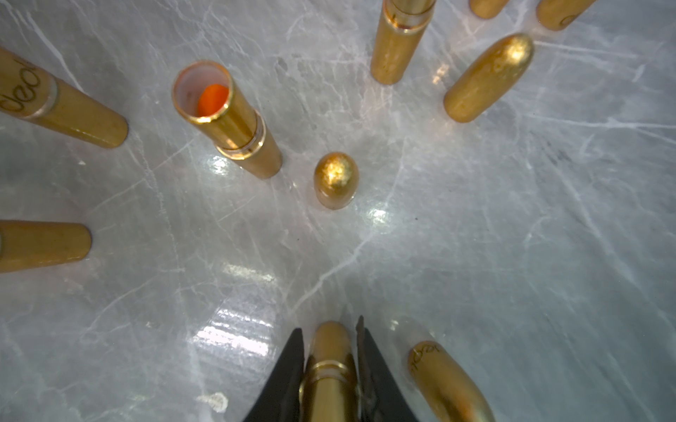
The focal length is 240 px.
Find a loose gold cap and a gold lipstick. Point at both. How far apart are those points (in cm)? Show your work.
Loose gold cap: at (446, 380), depth ~ 8.8 cm
Gold lipstick: at (331, 350), depth ~ 8.5 cm
Offset in the image plane ~ 4.4 cm
Depth offset = 8.8 - 8.5 = 0.3 cm
Total distance = sqrt(offset in the image plane**2 + depth offset**2) = sqrt(4.4**2 + 0.3**2) = 4.4 cm
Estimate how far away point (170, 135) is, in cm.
12.2
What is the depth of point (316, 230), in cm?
11.7
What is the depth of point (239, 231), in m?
0.117
